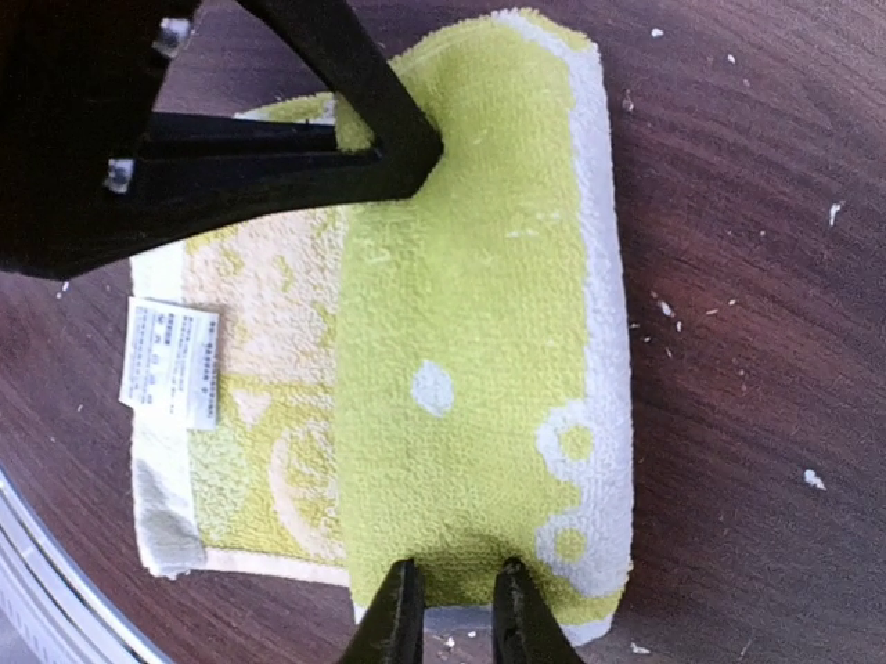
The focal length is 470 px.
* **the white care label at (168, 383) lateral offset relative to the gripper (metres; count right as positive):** -0.075
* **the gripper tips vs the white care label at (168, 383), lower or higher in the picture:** lower
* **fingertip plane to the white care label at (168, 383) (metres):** 0.029
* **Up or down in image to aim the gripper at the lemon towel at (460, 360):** up
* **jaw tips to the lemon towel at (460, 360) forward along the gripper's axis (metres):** 0.013
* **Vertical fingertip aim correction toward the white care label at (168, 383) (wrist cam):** up
